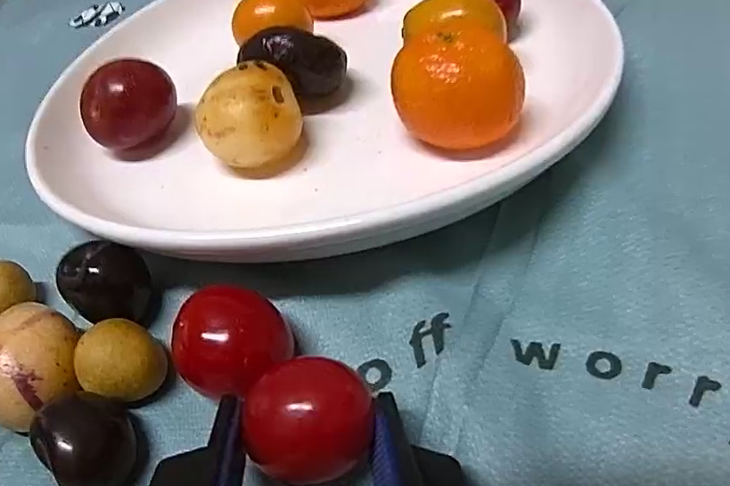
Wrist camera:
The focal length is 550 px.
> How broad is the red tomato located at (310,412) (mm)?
It measures about 28 millimetres.
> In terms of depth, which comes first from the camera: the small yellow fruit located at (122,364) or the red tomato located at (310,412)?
Closer: the red tomato
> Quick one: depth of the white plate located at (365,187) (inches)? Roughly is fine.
Estimated at 7 inches.
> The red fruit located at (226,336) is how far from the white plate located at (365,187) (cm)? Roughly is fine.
Just about 8 centimetres.
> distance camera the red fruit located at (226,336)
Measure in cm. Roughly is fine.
That's 13 centimetres.
